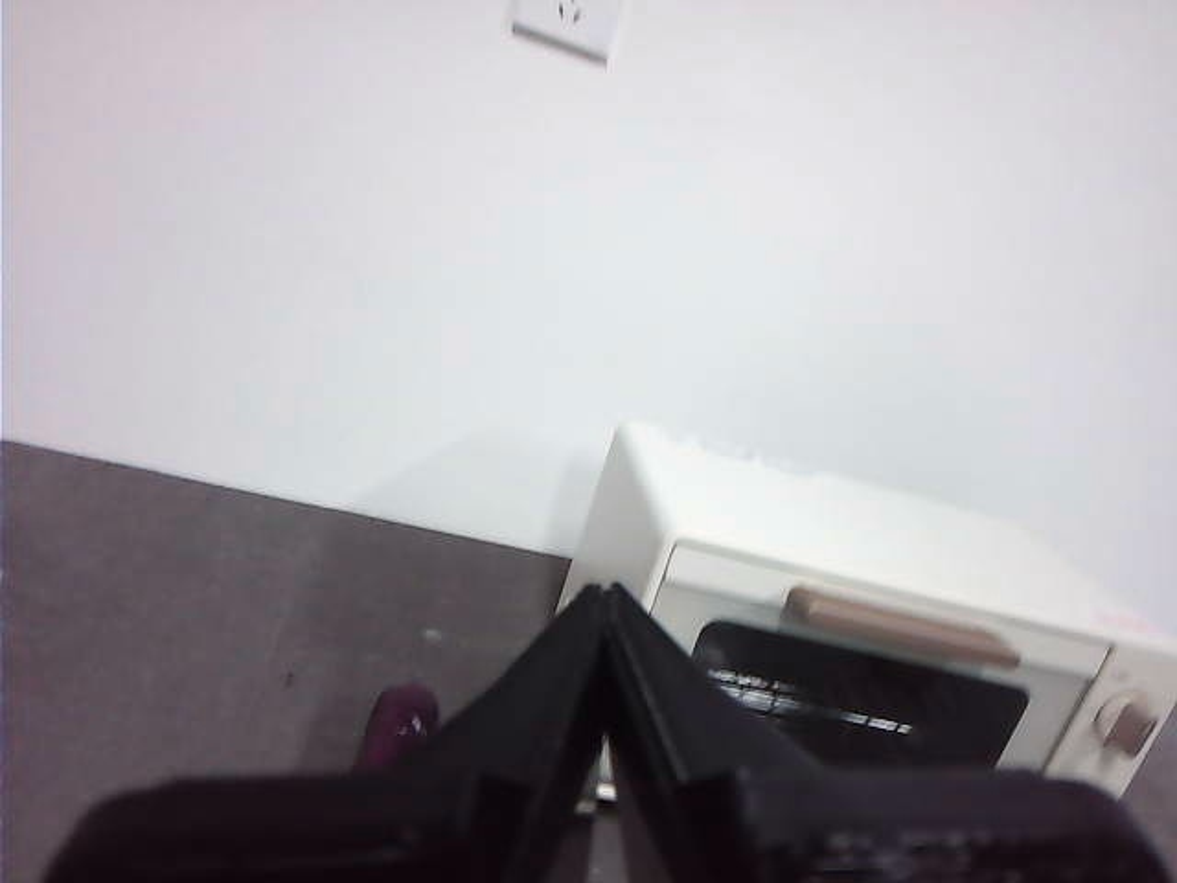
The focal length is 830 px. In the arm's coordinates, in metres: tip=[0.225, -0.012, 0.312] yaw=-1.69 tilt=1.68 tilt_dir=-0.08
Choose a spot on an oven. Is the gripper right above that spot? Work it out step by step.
Oven: at (865, 635)
Spot straight below the gripper: below the image
Error right in the image ≈ 0.182 m
Error up in the image ≈ 0.307 m
Image right, in the arm's axes = (cos(yaw), sin(yaw)) = (cos(-1.69), sin(-1.69)) = (-0.119, -0.993)
Image up, in the arm's axes = (-sin(yaw), cos(yaw)) = (0.993, -0.119)
Move = error right × image right + error up × image up = 0.182 × (-0.119, -0.993) + 0.307 × (0.993, -0.119) = (0.283, -0.217) m
Target = tip + move = (0.225, -0.012) + (0.283, -0.217) = (0.508, -0.229) m
Distance to move = √(0.283² + (-0.217)²) = 0.357 m
Lined up (within 0.02 m)? 0.357 ≥ 0.02, so no
